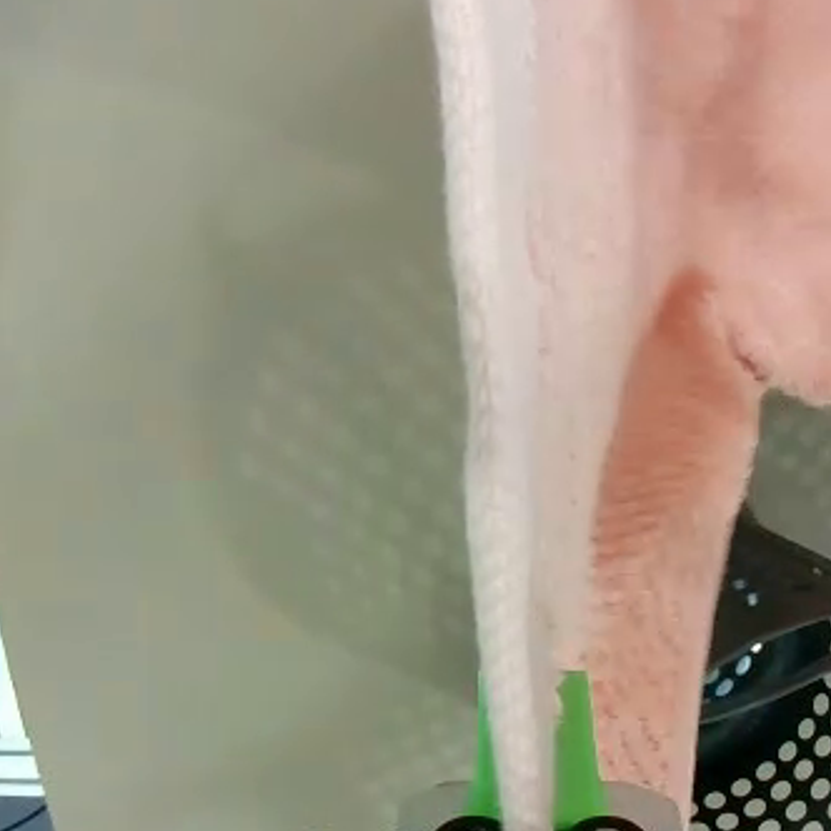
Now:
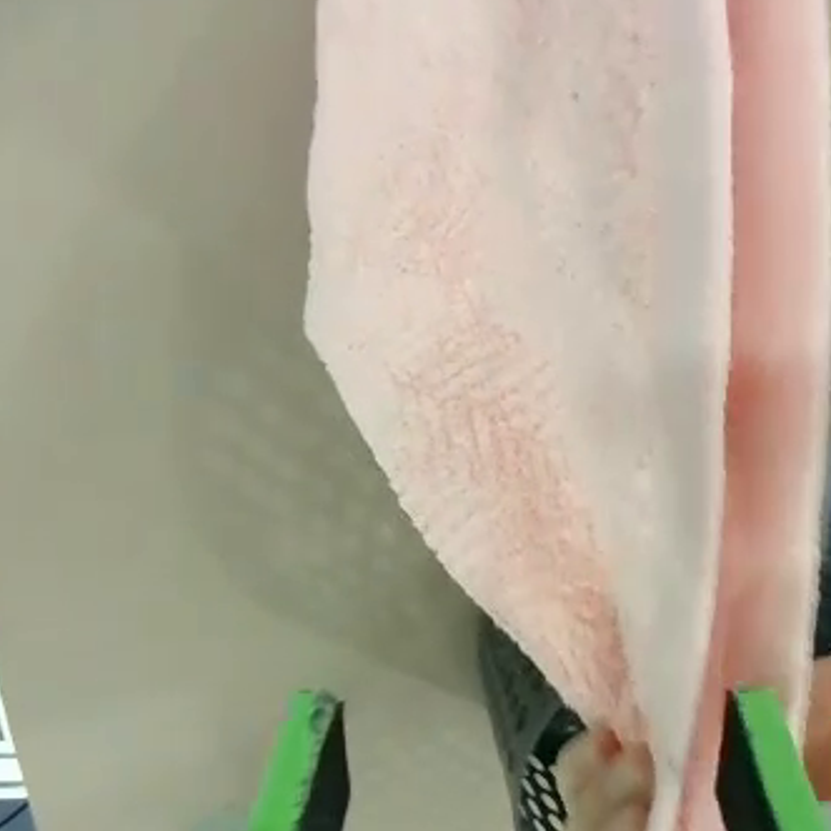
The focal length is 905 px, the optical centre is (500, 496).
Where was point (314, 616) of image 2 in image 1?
[347, 630]
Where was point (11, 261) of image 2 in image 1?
[27, 248]
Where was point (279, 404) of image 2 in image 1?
[313, 404]
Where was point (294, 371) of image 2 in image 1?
[329, 369]
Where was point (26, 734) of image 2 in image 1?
[44, 740]
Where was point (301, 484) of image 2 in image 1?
[336, 490]
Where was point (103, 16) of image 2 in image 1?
out of view
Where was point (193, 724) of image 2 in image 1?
[218, 737]
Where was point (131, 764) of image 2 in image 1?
[152, 775]
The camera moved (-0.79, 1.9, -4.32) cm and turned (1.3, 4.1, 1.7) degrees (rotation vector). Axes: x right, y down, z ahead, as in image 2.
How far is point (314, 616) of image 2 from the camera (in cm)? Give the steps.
Match in image 1: (347, 630)
Lens distortion: small
With the camera's turn undone = (347, 630) rotated by (-1.3, -4.1, -1.7) degrees = (283, 659)
Disparity in y = 659 - 616 = 43 px
Pixels from centre = 659 - 496 = 163 px
Depth = (focal length · move down - pixels from centre · move ahead) / disparity = (905 · 1.9 - 163 · (-4.32)) / 43 = (1719.5 - (-704.16)) / 43 = 2423.66 / 43 = 56.4 cm
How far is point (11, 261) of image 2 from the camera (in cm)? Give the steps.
Match in image 1: (27, 248)
Lens distortion: too large to triangulate
Depth ≈ 46.3 cm
